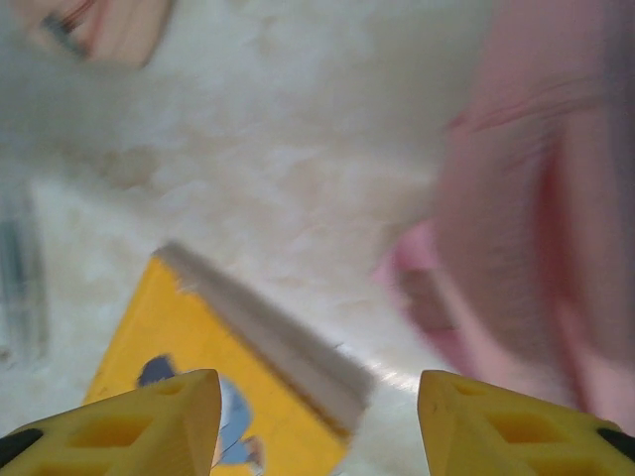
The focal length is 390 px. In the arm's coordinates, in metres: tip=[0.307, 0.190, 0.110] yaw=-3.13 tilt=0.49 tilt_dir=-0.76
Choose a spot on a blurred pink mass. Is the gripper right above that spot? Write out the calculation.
Blurred pink mass: at (542, 197)
Spot straight below the gripper: (391, 294)
Gap right in the picture: about 0.051 m
Gap up in the picture: about 0.045 m
Picture right, in the arm's axes = (cos(yaw), sin(yaw)) = (cos(-3.13), sin(-3.13)) = (-1.000, -0.012)
Picture up, in the arm's axes = (-sin(yaw), cos(yaw)) = (0.012, -1.000)
Move = gap right * picture right + gap up * picture up = 0.051 * (-1.000, -0.012) + 0.045 * (0.012, -1.000) = (-0.050, -0.046) m
Goal = tip + move = (0.307, 0.190) + (-0.050, -0.046) = (0.257, 0.144) m
Length of the move = sqrt((-0.050)^2 + (-0.046)^2) = 0.068 m
Lined up (within 0.02 m)? 0.068 >= 0.02, so no
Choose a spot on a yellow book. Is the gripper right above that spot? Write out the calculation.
Yellow book: at (189, 348)
Spot straight below the gripper: (391, 294)
Gap right in the picture: about -0.106 m
Gap up in the picture: about -0.036 m
Picture right, in the arm's axes = (cos(yaw), sin(yaw)) = (cos(-3.13), sin(-3.13)) = (-1.000, -0.012)
Picture up, in the arm's axes = (-sin(yaw), cos(yaw)) = (0.012, -1.000)
Move = gap right * picture right + gap up * picture up = -0.106 * (-1.000, -0.012) + (-0.036) * (0.012, -1.000) = (0.106, 0.037) m
Goal = tip + move = (0.307, 0.190) + (0.106, 0.037) = (0.413, 0.227) m
Length of the move = sqrt(0.106^2 + 0.037^2) = 0.112 m
Lined up (within 0.02 m)? 0.112 >= 0.02, so no
